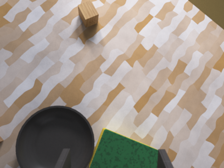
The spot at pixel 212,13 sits 123.3 cm from the camera.
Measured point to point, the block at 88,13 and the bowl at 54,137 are 20.6 cm apart.
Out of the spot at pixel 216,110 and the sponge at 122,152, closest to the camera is the sponge at 122,152.
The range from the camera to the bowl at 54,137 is 26.5 cm.
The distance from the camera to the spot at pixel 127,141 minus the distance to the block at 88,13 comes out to -4.2 cm.
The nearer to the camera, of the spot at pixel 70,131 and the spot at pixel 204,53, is the spot at pixel 70,131.
